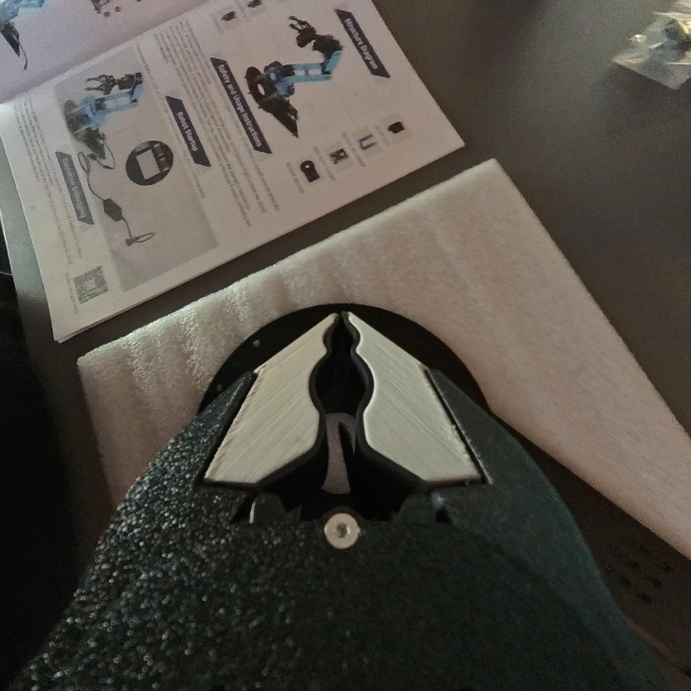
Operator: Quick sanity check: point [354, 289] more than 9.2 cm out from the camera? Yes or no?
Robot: yes
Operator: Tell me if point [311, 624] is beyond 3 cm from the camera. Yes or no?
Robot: yes
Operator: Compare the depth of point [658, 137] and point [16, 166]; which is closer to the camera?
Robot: point [658, 137]
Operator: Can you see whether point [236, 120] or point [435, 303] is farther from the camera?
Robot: point [236, 120]
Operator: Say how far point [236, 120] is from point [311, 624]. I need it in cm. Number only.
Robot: 26.4
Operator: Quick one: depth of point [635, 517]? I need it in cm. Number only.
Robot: 13.5
